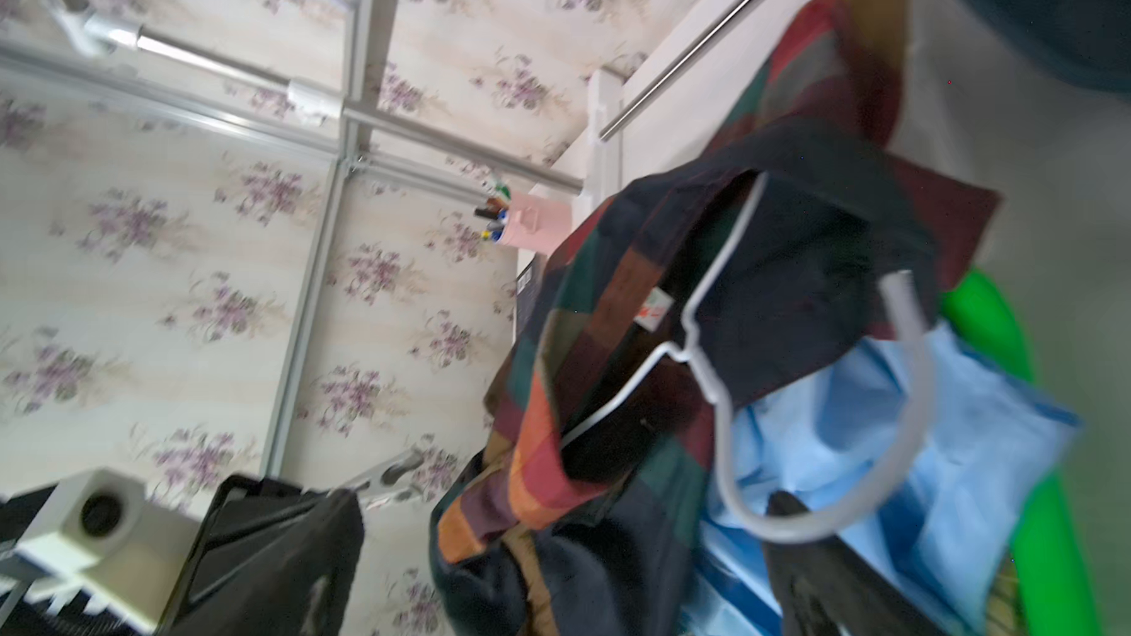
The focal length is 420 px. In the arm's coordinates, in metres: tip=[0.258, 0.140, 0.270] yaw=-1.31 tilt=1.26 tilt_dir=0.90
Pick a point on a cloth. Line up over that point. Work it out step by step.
Cloth: pixel (809, 439)
Where the gripper would land: (936, 499)
Offset right in the image ≈ -0.023 m
Offset up in the image ≈ 0.021 m
Image right, in the arm's axes = (cos(yaw), sin(yaw)) = (cos(-1.31), sin(-1.31)) = (0.258, -0.966)
Image up, in the arm's axes = (-sin(yaw), cos(yaw)) = (0.966, 0.258)
Move = offset right × image right + offset up × image up = -0.023 × (0.258, -0.966) + 0.021 × (0.966, 0.258) = (0.014, 0.028) m
Goal = tip + move = (0.258, 0.140) + (0.014, 0.028) = (0.272, 0.168) m
Length of the move = √(0.014² + 0.028²) = 0.031 m
Already lined up (within 0.02 m)? 0.031 ≥ 0.02, so no
